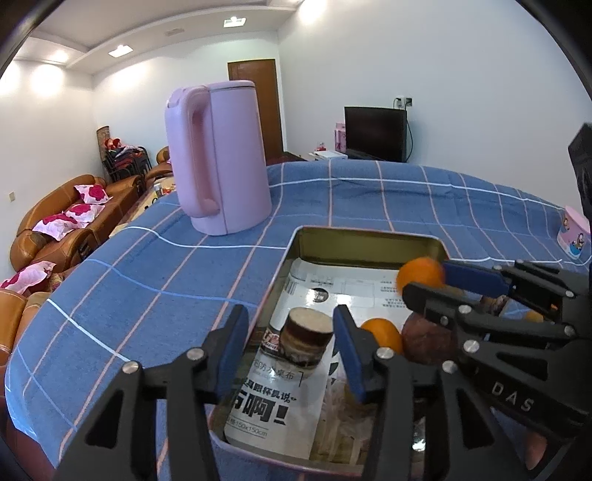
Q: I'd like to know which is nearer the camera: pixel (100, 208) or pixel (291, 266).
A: pixel (291, 266)
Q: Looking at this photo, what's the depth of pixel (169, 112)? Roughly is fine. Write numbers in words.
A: eighteen centimetres
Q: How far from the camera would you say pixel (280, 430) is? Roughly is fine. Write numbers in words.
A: eleven centimetres
